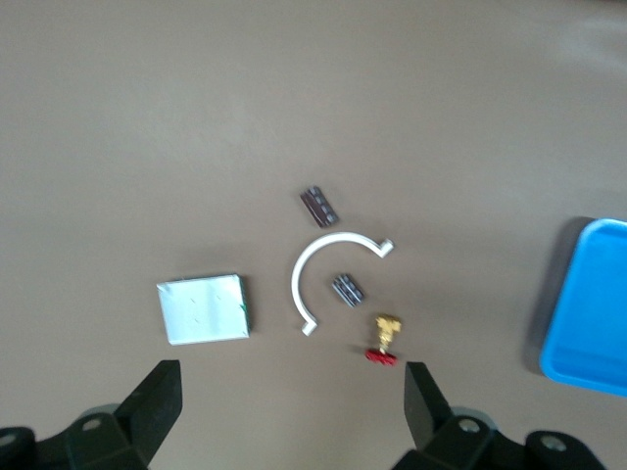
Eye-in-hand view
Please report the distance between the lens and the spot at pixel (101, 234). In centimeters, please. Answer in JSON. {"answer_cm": 62.0}
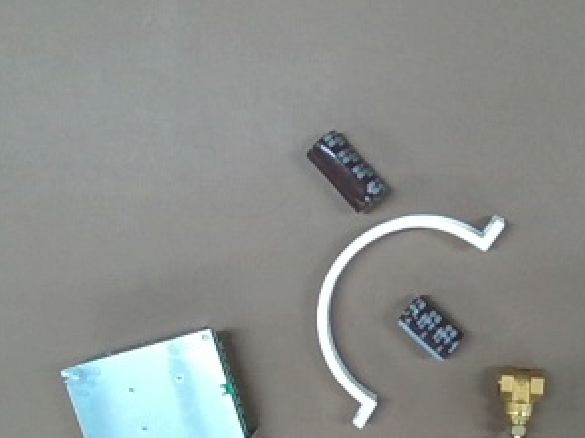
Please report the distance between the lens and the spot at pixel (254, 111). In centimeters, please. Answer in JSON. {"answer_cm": 62.5}
